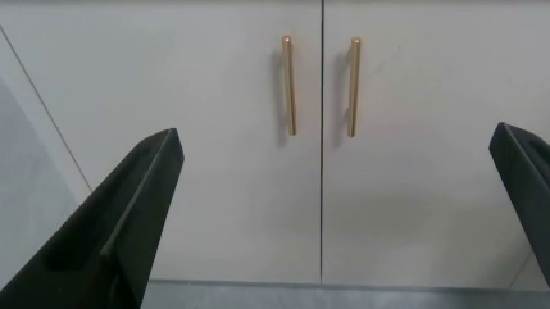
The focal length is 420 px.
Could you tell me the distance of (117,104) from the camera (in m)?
0.585

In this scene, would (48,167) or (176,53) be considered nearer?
(176,53)

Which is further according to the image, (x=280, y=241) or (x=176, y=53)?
(x=280, y=241)

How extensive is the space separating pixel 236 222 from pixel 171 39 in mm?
355

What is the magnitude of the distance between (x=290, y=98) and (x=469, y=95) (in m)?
0.228

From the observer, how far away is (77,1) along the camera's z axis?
48.7cm

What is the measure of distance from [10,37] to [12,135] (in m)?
0.142

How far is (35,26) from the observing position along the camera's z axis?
1.698 ft

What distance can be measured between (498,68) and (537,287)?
21.66 inches

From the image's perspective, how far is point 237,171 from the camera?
650 mm

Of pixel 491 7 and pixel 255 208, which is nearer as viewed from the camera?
pixel 491 7

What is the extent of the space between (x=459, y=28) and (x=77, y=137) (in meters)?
0.547

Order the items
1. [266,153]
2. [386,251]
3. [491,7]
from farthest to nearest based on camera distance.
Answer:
[386,251], [266,153], [491,7]

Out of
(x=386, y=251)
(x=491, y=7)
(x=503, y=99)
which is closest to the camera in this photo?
(x=491, y=7)

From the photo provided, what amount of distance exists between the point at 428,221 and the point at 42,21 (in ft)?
2.057

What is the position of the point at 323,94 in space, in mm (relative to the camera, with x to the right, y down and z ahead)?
(63, -77, 534)

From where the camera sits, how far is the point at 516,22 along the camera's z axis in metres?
0.436

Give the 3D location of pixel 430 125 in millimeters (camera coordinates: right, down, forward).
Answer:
(210, -40, 548)

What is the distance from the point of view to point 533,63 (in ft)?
1.531

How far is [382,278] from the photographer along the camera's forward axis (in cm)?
83.1

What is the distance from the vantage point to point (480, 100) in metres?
0.511

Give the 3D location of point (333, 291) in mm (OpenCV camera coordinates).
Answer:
(139, 324, 962)

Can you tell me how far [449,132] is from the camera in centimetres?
55.2
